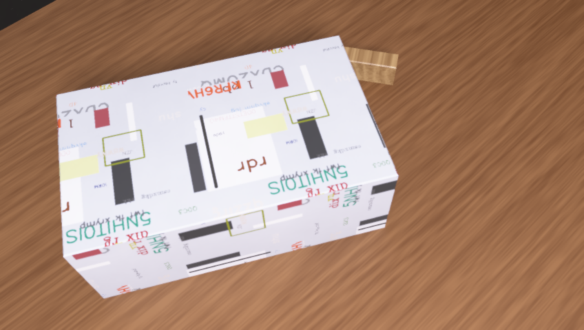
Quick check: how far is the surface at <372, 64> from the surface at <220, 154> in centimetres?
17.4
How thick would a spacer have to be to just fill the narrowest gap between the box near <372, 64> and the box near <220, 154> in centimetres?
2.5
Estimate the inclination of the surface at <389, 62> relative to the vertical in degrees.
90
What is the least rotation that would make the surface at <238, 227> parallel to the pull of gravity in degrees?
0
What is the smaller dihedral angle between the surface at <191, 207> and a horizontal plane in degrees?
0
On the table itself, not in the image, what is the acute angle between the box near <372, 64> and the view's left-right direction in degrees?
13
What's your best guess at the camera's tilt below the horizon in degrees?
58
